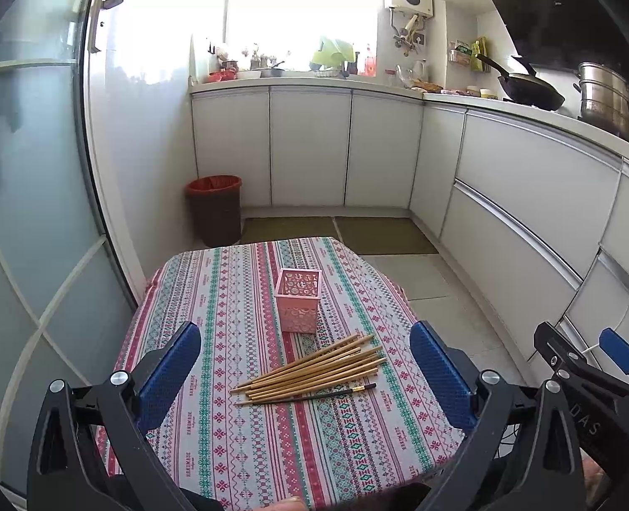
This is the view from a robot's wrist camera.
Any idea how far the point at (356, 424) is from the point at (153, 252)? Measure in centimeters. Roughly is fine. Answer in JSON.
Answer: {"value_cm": 81}
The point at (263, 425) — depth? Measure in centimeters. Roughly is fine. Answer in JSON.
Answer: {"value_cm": 31}
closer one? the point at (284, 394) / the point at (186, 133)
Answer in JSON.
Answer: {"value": "point at (284, 394)"}
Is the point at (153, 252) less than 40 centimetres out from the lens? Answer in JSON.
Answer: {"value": false}
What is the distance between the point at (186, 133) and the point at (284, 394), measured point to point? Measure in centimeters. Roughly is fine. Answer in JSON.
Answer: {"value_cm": 117}
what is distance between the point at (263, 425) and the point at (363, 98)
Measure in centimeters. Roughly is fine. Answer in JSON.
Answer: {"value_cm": 133}
